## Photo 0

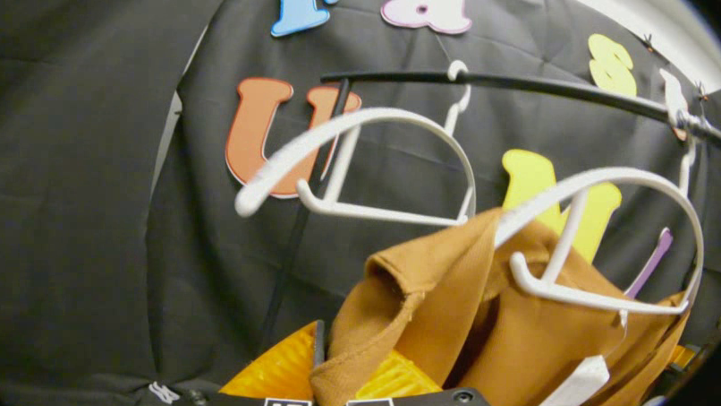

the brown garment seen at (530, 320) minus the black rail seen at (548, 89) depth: -40 millimeters.
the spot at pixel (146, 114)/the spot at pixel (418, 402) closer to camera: The spot at pixel (418, 402).
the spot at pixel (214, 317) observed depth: 662 millimeters.
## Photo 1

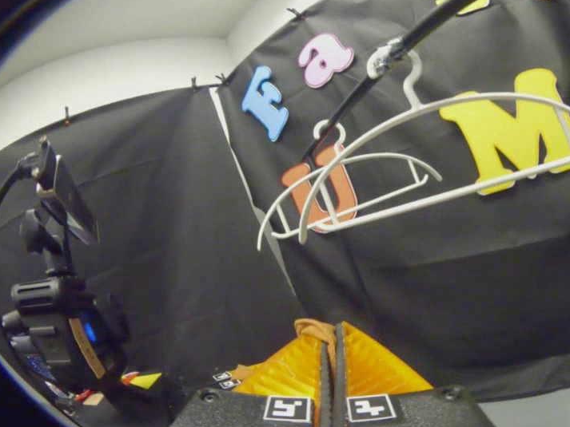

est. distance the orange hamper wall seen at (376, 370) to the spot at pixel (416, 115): 251 millimeters.
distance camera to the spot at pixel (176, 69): 1616 millimeters.
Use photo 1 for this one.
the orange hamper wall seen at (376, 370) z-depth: 78 millimeters.
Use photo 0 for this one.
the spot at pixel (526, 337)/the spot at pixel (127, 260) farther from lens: The spot at pixel (127, 260).
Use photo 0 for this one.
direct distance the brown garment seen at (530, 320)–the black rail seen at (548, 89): 213 millimeters.
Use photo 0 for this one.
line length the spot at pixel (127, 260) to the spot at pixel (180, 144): 380 millimeters.
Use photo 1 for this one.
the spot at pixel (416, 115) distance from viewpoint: 217 millimeters.
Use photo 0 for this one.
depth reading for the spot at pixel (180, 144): 629 millimeters.
